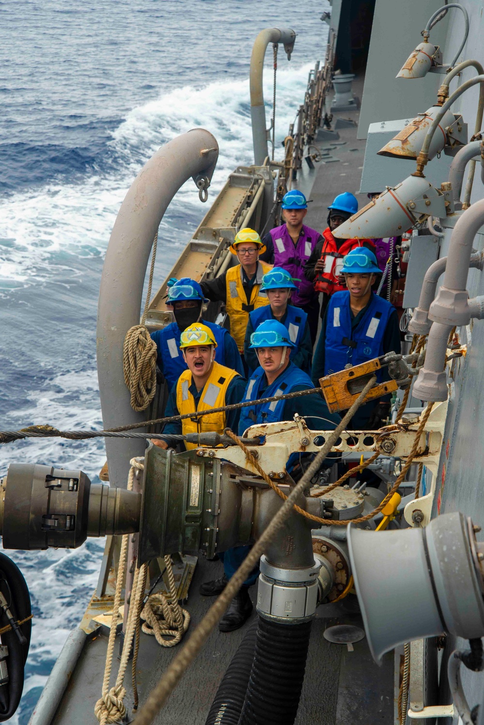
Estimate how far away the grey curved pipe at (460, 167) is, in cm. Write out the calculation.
Edges: (480, 141), (453, 199)
Physical span ≈ 22.0 cm
Apparent span = sqrt((480 - 453)^2 + (199 - 141)^2) = 64 px
Focal length ≈ 690 px
Depth = focal length * physical span / apparent span = 690 * 22.0 / 64 = 237.2 cm
